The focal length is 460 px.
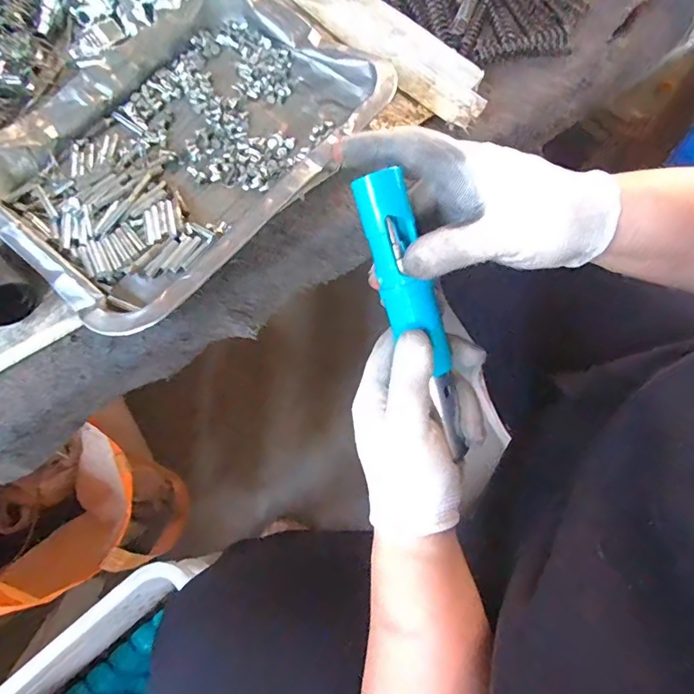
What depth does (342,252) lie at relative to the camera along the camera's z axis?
0.33m

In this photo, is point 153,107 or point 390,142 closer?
point 390,142

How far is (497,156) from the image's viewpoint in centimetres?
25.3

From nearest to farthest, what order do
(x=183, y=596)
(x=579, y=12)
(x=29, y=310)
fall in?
(x=29, y=310), (x=183, y=596), (x=579, y=12)

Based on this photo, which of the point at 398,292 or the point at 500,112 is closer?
the point at 398,292

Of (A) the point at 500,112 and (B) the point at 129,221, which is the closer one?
(B) the point at 129,221

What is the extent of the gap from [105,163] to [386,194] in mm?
204

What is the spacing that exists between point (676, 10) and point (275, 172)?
0.35 meters

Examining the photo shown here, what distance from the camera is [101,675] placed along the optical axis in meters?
0.64

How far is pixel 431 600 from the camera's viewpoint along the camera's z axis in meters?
0.27

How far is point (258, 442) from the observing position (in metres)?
0.88

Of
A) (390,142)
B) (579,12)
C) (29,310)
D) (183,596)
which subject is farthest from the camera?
(579,12)

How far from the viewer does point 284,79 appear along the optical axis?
1.121 feet

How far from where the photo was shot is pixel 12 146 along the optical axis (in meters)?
0.30

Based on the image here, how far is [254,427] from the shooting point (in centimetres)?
88.5

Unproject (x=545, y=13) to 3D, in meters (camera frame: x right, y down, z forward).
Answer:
(0.156, -0.262, 0.371)

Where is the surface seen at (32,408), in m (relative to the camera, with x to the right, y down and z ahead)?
(-0.187, 0.037, 0.269)

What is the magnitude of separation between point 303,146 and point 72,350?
0.655 feet

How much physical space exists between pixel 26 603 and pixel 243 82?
1.839ft

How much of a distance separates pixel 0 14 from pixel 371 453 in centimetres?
44.8

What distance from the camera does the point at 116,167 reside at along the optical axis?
0.32m

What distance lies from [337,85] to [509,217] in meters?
0.17

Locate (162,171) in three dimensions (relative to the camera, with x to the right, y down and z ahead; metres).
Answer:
(-0.130, -0.122, 0.322)
